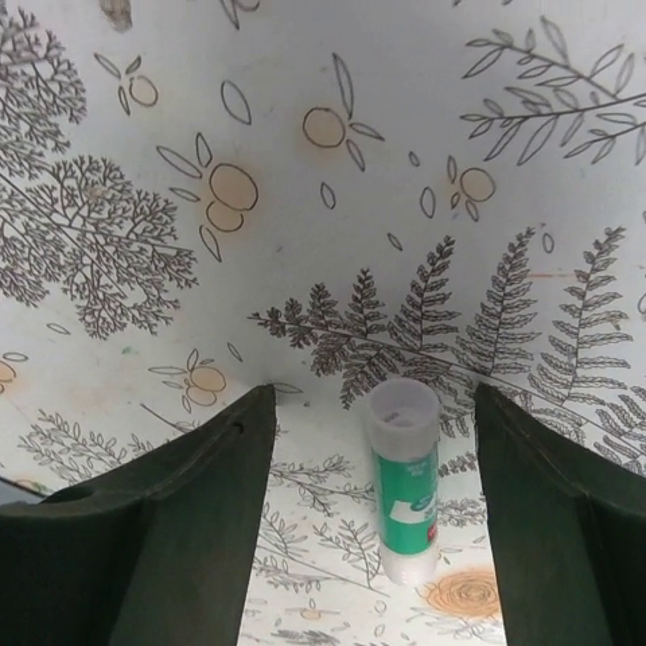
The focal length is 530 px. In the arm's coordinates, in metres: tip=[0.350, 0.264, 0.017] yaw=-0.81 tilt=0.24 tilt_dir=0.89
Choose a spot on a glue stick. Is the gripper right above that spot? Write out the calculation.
Glue stick: at (401, 404)
Spot straight below the gripper: (375, 396)
Error right in the image ≈ 0.007 m
Error up in the image ≈ -0.001 m
Image right, in the arm's axes = (cos(yaw), sin(yaw)) = (cos(-0.81), sin(-0.81)) = (0.689, -0.724)
Image up, in the arm's axes = (-sin(yaw), cos(yaw)) = (0.724, 0.689)
Move = error right × image right + error up × image up = 0.007 × (0.689, -0.724) + (-0.001) × (0.724, 0.689) = (0.004, -0.006) m
Goal = tip + move = (0.350, 0.264) + (0.004, -0.006) = (0.354, 0.258) m
Distance to move = √(0.004² + (-0.006)²) = 0.007 m
Lined up (within 0.02 m)? 0.007 < 0.02, so yes
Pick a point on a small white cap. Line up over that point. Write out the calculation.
Small white cap: at (413, 571)
Spot straight below the gripper: (375, 396)
Error right in the image ≈ 0.013 m
Error up in the image ≈ -0.079 m
Image right, in the arm's axes = (cos(yaw), sin(yaw)) = (cos(-0.81), sin(-0.81)) = (0.689, -0.724)
Image up, in the arm's axes = (-sin(yaw), cos(yaw)) = (0.724, 0.689)
Move = error right × image right + error up × image up = 0.013 × (0.689, -0.724) + (-0.079) × (0.724, 0.689) = (-0.048, -0.064) m
Goal = tip + move = (0.350, 0.264) + (-0.048, -0.064) = (0.302, 0.200) m
Distance to move = √((-0.048)² + (-0.064)²) = 0.080 m
Lined up before the move (within 0.02 m)? 0.080 ≥ 0.02, so no
